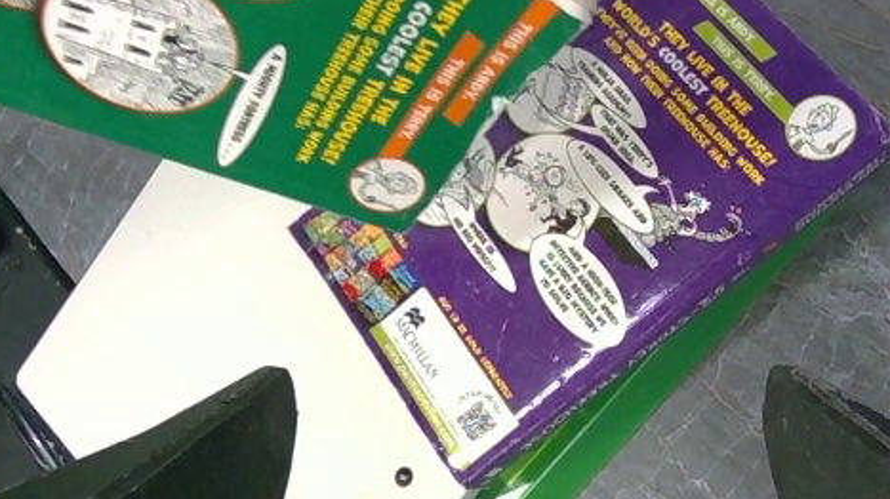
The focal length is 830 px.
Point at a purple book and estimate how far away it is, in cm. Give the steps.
Location: (685, 138)
Endpoints: (373, 349), (780, 22)
Size in pixels = √((780 - 373)² + (349 - 22)²) = 522 px
Actual size ≈ 19.4 cm
Distance from the camera = focal length · actual size / size in pixels = 830 · 19.4 / 522 = 30.8 cm
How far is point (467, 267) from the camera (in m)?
0.317
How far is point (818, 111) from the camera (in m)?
0.283
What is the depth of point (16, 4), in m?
0.190
